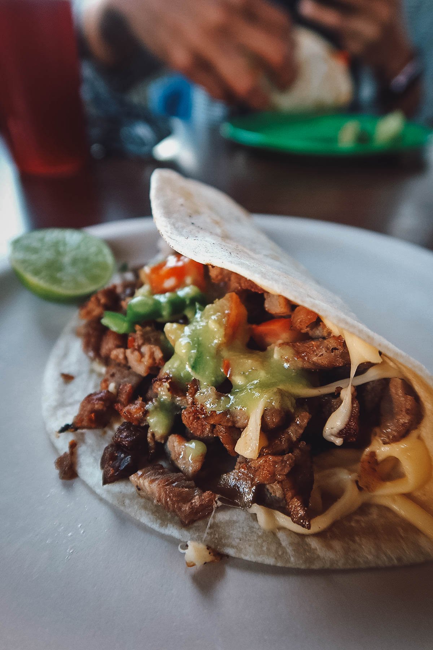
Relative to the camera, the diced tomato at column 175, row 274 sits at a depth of 19.0cm.
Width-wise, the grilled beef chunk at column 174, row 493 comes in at 1.1cm.
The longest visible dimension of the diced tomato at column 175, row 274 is 2.1cm.
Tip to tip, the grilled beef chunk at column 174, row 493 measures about 2.4cm.
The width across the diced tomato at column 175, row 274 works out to 1.3cm.
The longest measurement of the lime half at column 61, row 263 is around 4.3cm.
